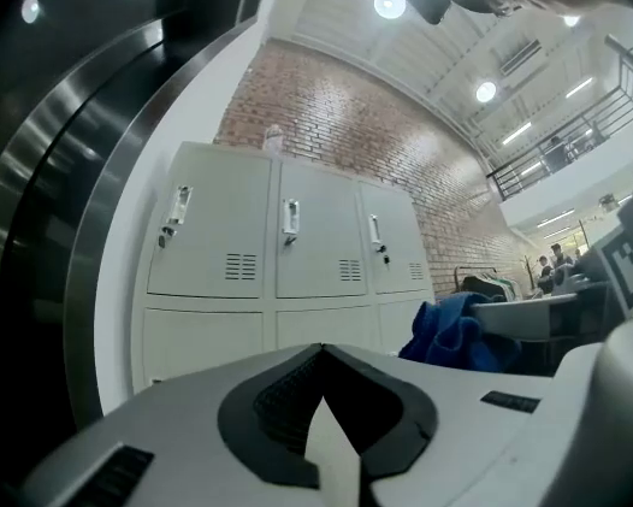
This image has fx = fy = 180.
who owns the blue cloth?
can't tell from the photo

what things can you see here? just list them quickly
lockers with handles and keys, a brick wall, a blue cloth, a table, hanging clothes, people, ceiling lights, a railing and a gripper.

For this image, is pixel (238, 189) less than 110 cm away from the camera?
yes

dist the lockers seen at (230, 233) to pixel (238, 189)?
12.9 cm

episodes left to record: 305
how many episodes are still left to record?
305 episodes

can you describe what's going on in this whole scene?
it's a wide fisheye view of an indoor space with pale metal lockers in front of a brick wall, seen from just behind a gripper. there's a blue cloth draped near a table on the right, with a few people and some hanging clothes further back. the ceiling is high and white with several lights, and there's a railed upper level at the top right.

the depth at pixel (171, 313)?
31.9 cm

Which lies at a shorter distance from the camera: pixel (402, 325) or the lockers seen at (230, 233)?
the lockers seen at (230, 233)

